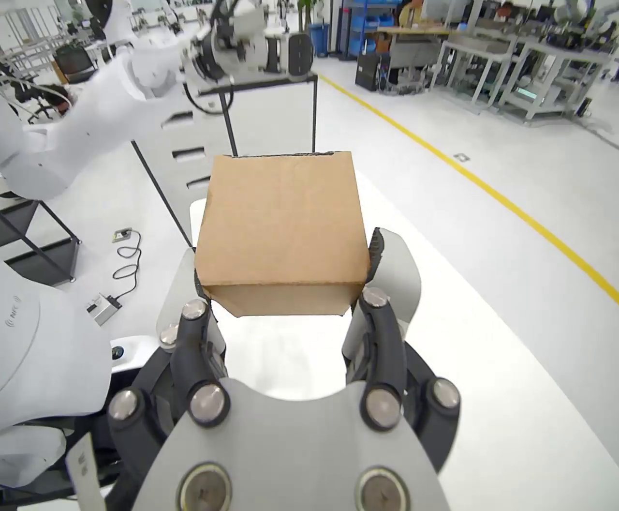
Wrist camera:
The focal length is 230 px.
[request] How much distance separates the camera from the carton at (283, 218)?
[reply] 113 millimeters.
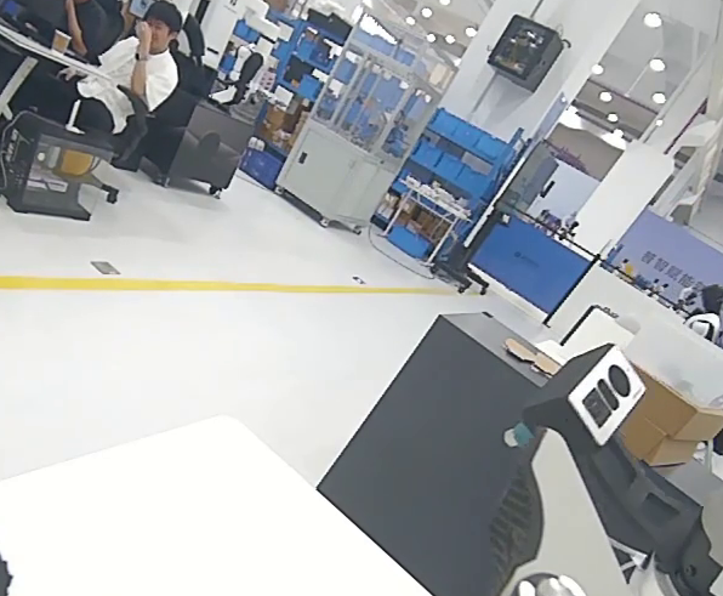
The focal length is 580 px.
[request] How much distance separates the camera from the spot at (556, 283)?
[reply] 6584 millimeters.
